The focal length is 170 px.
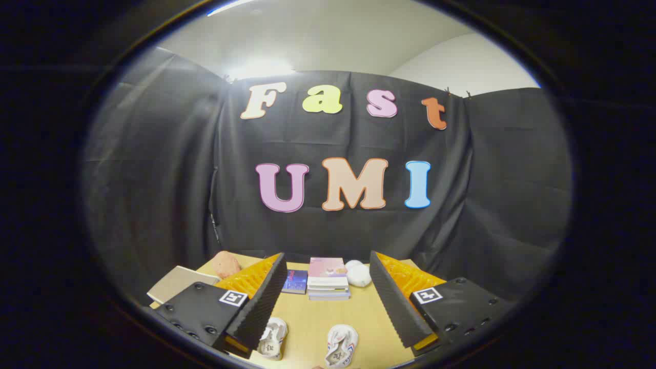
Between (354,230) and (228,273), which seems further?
(354,230)

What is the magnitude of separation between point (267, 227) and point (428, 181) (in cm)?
105.1

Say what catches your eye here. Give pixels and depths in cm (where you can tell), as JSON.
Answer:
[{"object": "beige lidded box", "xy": [177, 284]}, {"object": "dark blue book", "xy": [295, 282], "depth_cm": 62.3}, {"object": "wooden table", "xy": [312, 312], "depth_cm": 47.5}]

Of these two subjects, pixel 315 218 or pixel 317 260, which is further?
pixel 315 218

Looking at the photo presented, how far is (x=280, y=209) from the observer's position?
94.2 centimetres

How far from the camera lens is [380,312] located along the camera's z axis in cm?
46.0

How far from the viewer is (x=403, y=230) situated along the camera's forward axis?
37.74 inches

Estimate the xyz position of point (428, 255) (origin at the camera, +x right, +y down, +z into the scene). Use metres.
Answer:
(0.654, 0.504, 0.924)

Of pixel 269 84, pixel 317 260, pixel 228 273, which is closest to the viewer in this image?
pixel 228 273

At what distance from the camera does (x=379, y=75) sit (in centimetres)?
87.8

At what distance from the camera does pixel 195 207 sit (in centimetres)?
78.3

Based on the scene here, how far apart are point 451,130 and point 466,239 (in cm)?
85.9

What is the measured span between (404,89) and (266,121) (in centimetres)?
96.5

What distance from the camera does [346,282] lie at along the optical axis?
571mm

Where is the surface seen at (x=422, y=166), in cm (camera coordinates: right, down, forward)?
(56.4, -17.6, 93.3)

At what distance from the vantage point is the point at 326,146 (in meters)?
0.912

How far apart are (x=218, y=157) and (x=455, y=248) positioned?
1726 mm

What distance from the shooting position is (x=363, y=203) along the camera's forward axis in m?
0.947
